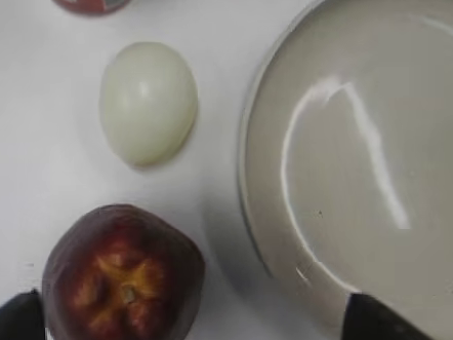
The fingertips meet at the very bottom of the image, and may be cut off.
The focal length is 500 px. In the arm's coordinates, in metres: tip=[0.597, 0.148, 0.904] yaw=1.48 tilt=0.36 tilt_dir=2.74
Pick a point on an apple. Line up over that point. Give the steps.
Apple: at (123, 288)
Where the gripper would land: (175, 293)
Error right in the picture ~ -0.016 m
Error up in the picture ~ 0.003 m
Picture right, in the arm's axes = (cos(yaw), sin(yaw)) = (cos(1.48), sin(1.48)) = (0.091, 0.996)
Picture up, in the arm's axes = (-sin(yaw), cos(yaw)) = (-0.996, 0.091)
Move = error right * picture right + error up * picture up = -0.016 * (0.091, 0.996) + 0.003 * (-0.996, 0.091) = (-0.004, -0.016) m
New position = tip + move = (0.597, 0.148) + (-0.004, -0.016) = (0.593, 0.132) m
Length of the move = sqrt((-0.004)**2 + (-0.016)**2) = 0.016 m
Already lined up (within 0.02 m)? 0.016 < 0.02, so yes
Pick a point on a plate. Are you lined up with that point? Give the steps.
Plate: at (386, 162)
Where the gripper would land: (175, 293)
Error right in the picture ~ 0.110 m
Error up in the picture ~ 0.048 m
Picture right, in the arm's axes = (cos(yaw), sin(yaw)) = (cos(1.48), sin(1.48)) = (0.091, 0.996)
Picture up, in the arm's axes = (-sin(yaw), cos(yaw)) = (-0.996, 0.091)
Move = error right * picture right + error up * picture up = 0.110 * (0.091, 0.996) + 0.048 * (-0.996, 0.091) = (-0.038, 0.114) m
New position = tip + move = (0.597, 0.148) + (-0.038, 0.114) = (0.559, 0.262) m
Length of the move = sqrt((-0.038)**2 + 0.114**2) = 0.120 m
Lined up (within 0.02 m)? 0.120 >= 0.02, so no
